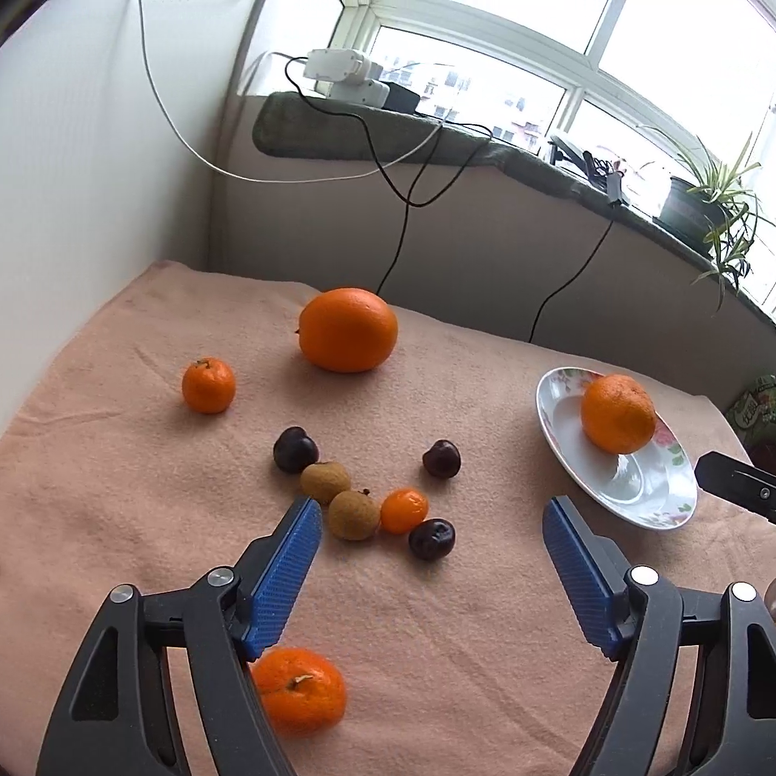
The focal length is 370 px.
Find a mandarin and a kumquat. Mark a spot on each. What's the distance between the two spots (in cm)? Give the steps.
Mandarin: pixel (303, 689), depth ≈ 10.1 cm
Kumquat: pixel (403, 511), depth ≈ 19.3 cm
Difference in the image plane ≈ 5.7 cm
Depth difference = 19.3 − 10.1 = 9.2 cm
Total distance = √(difference in the image plane² + depth difference²) = √(5.7² + 9.2²) = 10.8 cm
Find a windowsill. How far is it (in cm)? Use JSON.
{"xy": [500, 155], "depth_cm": 37.5}
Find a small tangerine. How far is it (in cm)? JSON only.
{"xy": [209, 385], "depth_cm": 20.0}
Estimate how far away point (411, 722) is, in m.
0.122
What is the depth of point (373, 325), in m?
0.258
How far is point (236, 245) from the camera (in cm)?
43.1
